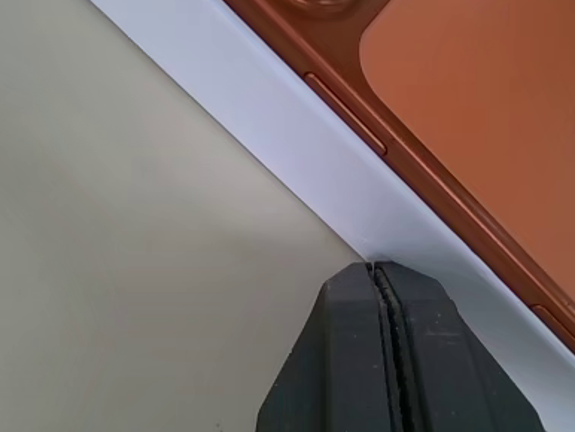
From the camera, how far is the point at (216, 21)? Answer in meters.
0.085 meters.
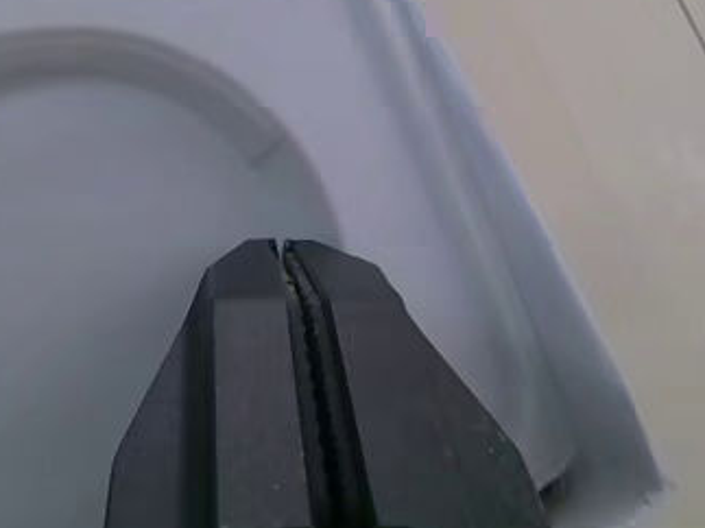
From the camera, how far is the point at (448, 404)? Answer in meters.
0.070 meters.
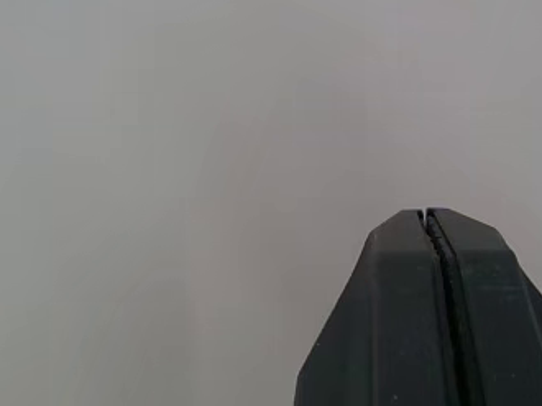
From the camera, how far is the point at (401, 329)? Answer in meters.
0.064 meters.
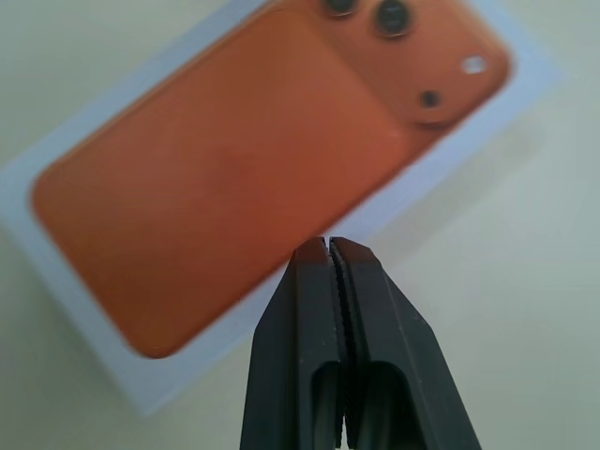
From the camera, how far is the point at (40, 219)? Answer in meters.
0.109 meters.
